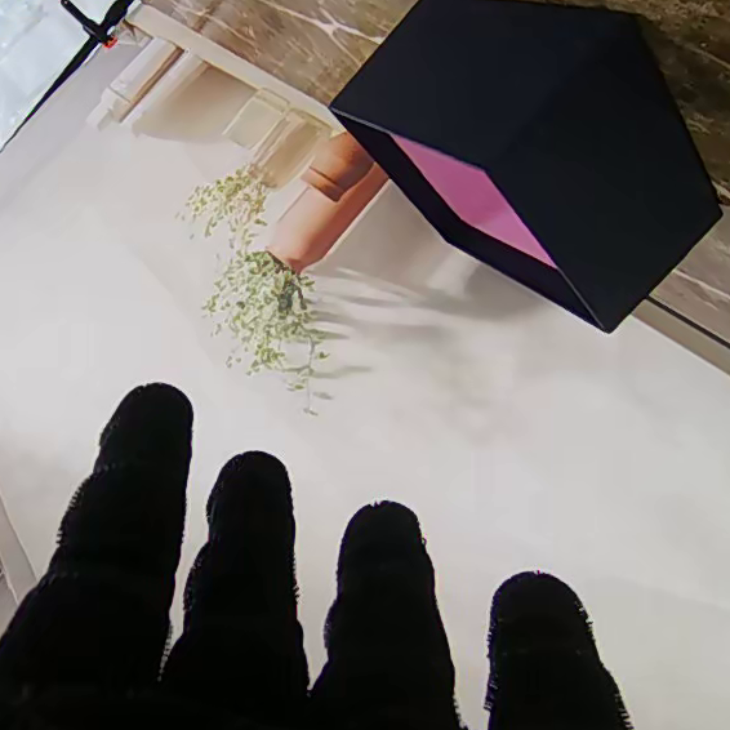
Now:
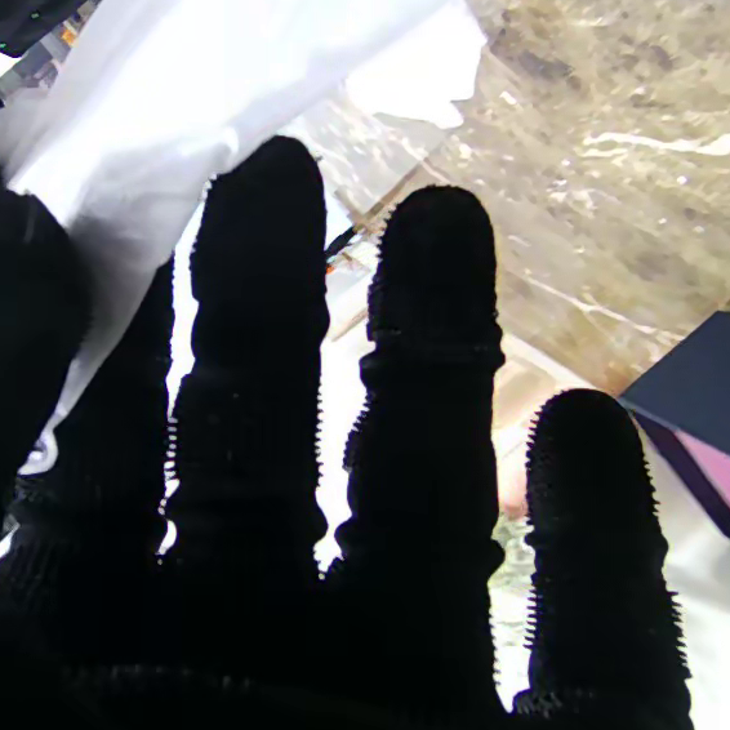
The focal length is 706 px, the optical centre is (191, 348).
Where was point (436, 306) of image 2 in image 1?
moved
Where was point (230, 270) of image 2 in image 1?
moved
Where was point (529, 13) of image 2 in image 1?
out of view
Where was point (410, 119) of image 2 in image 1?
out of view
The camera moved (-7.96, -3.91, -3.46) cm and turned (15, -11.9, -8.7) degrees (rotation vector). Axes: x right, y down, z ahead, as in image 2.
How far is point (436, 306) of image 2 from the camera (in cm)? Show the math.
Same point in image 1: it moved, so can't triangulate
Estimated depth ≈ 11.7 cm
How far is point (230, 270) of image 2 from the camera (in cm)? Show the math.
Same point in image 1: it moved, so can't triangulate
Estimated depth ≈ 11.6 cm
